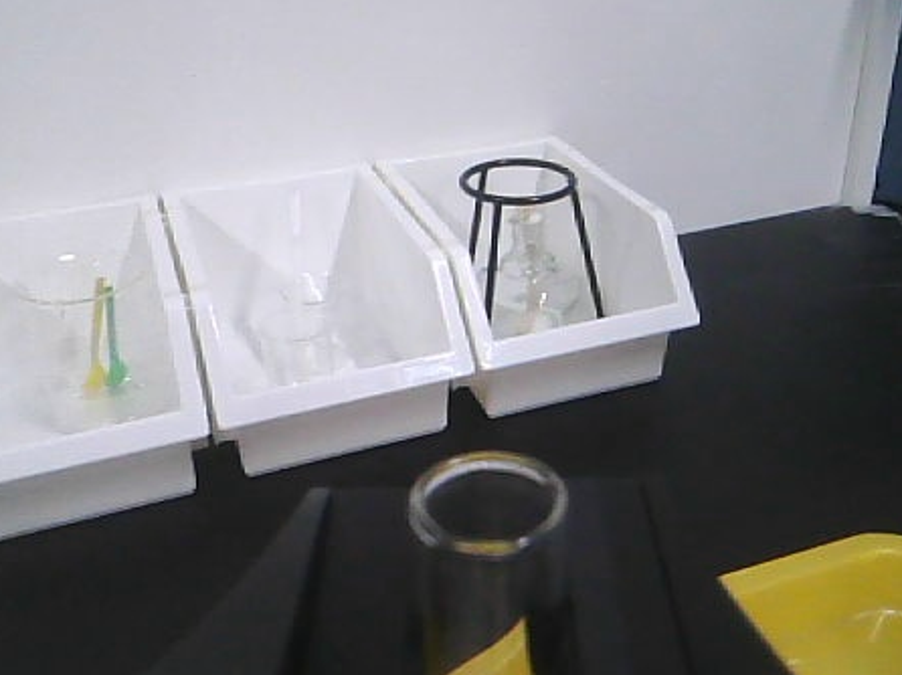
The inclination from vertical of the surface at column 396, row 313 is 9°.
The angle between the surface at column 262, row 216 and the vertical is 6°.
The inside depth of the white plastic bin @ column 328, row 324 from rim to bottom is 10.5 cm.
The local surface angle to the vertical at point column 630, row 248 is 6°.
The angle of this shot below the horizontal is 29°.
